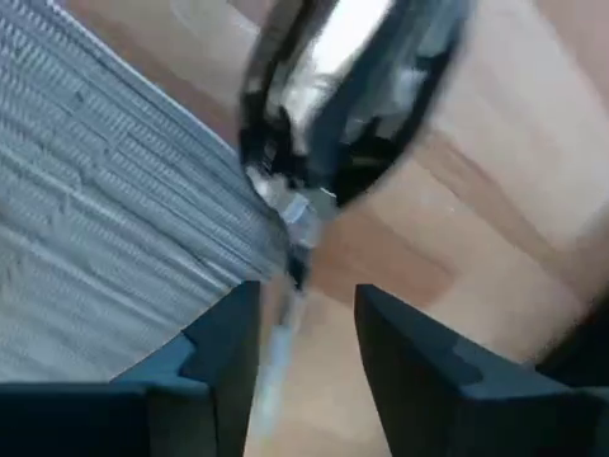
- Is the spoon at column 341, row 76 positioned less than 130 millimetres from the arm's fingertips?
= Yes.
